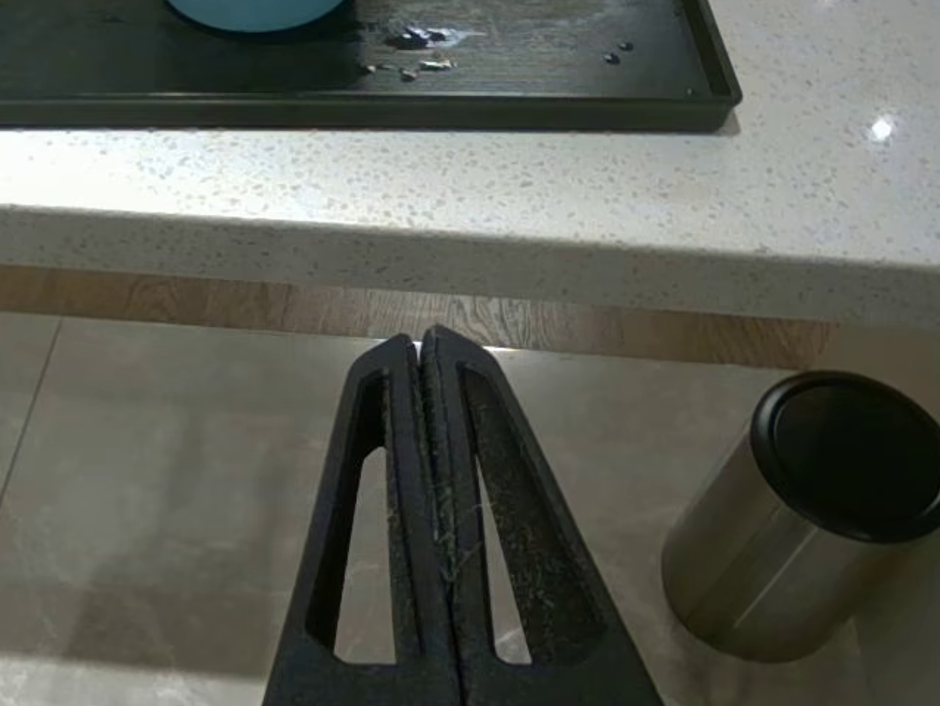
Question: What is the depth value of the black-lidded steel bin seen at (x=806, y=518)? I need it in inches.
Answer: Estimated at 36.5 inches.

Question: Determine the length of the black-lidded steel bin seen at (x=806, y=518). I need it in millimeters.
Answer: Probably 368 millimeters.

